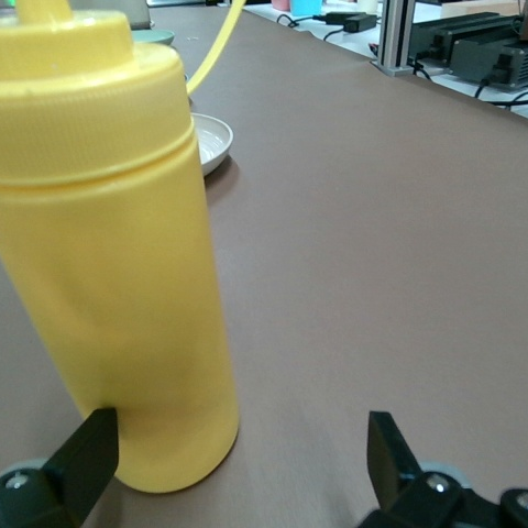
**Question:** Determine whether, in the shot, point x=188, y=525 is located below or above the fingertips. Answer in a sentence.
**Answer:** In the shot, point x=188, y=525 is below the fingertips.

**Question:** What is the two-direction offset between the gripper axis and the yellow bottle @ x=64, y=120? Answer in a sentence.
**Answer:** Shift it 3.3 centimetres left and 9.8 centimetres up.

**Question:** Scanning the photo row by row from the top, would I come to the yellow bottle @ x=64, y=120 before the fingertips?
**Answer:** Yes.

